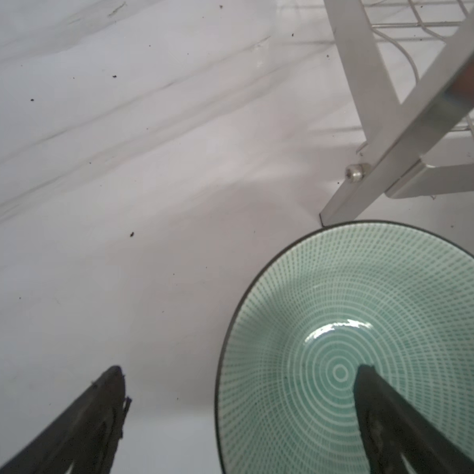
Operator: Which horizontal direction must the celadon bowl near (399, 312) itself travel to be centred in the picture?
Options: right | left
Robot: left
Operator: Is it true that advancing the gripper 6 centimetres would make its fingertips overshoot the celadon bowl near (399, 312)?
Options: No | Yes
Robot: Yes
